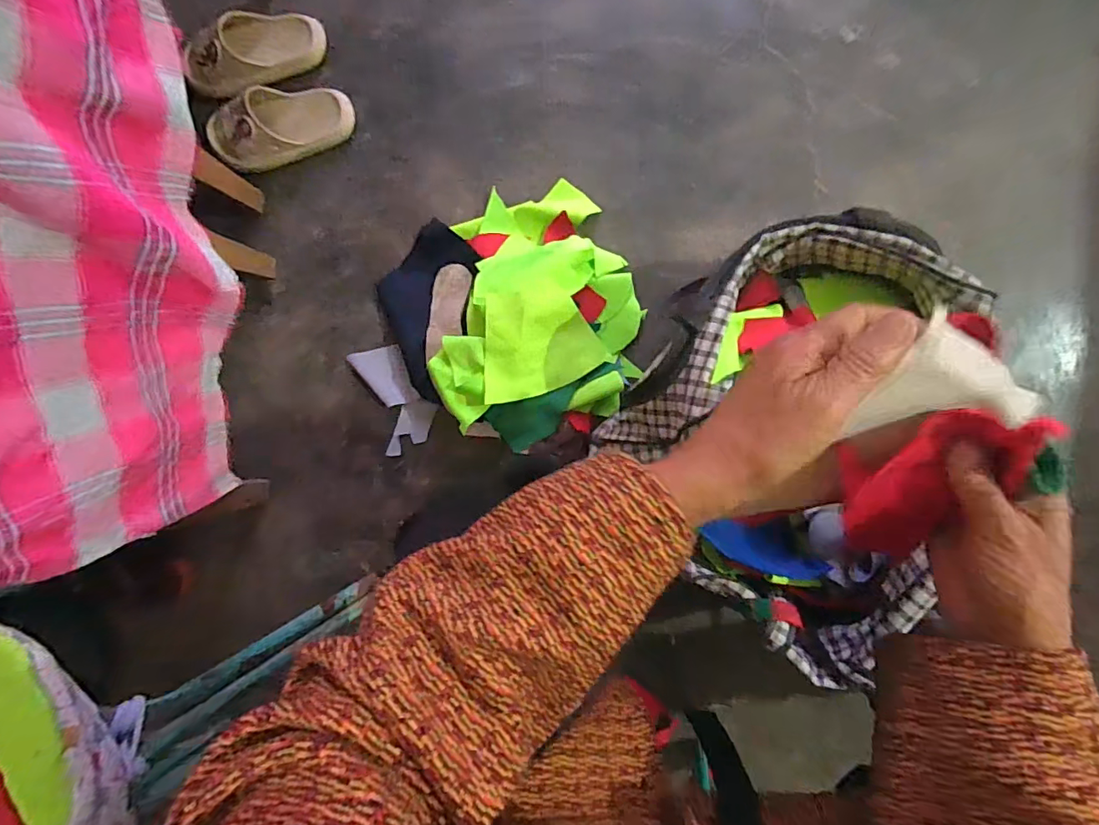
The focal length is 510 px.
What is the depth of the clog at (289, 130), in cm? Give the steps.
Opposite edges: (210, 147), (349, 98)
True span ~ 22.3 cm
Span in the image = sqrt((349 - 210)**2 + (147 - 98)**2) = 147 px
Distance from the camera = focal length * true span / span in the image = 510 * 22.3 / 147 = 77.4 cm
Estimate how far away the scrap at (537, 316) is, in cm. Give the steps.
Opposite edges: (521, 252), (554, 389)
True span ~ 19.4 cm
Span in the image = sqrt((554 - 521)**2 + (389 - 252)**2) = 141 px
Distance from the camera = focal length * true span / span in the image = 510 * 19.4 / 141 = 70.2 cm
